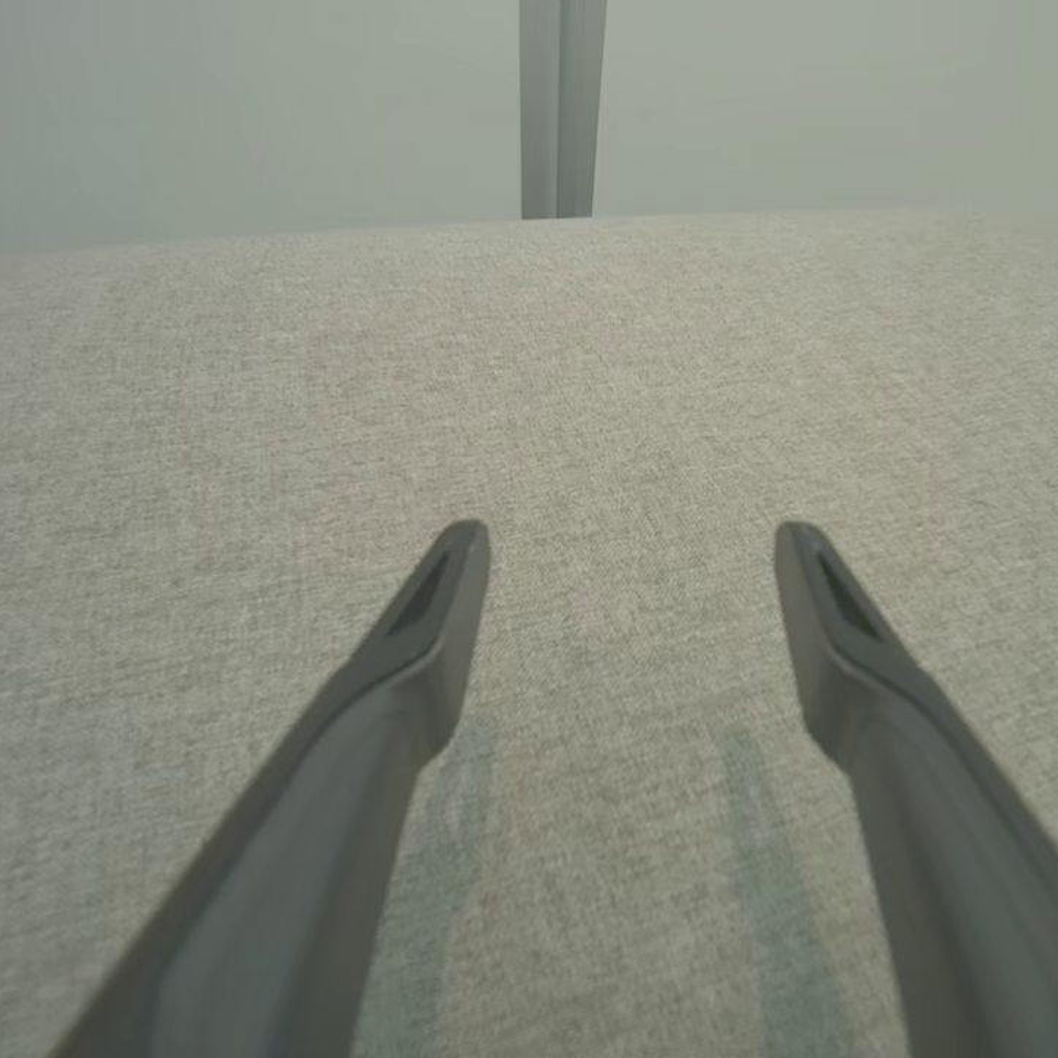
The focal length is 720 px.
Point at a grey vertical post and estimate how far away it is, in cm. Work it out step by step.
Pixel: (562, 105)
Edges: (520, 109), (598, 109)
Size in the image = 598 − 520 = 78 px
True size ≈ 6.7 cm
Depth = focal length × true size / size in the image = 720 × 6.7 / 78 = 61.8 cm
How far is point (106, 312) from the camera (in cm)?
22.9
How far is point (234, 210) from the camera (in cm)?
55.0
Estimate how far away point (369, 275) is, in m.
0.263
